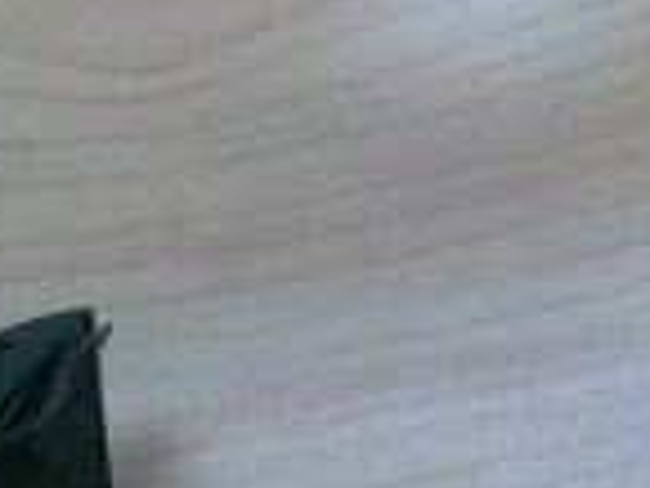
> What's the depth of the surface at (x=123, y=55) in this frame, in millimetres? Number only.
142
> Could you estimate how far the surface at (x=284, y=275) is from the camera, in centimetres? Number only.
12.2
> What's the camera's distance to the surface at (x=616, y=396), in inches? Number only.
4.3
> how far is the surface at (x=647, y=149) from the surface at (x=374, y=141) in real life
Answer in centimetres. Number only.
3.6
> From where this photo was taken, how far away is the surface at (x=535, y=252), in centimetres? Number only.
12.0
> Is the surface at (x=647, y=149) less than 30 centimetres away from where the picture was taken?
Yes.
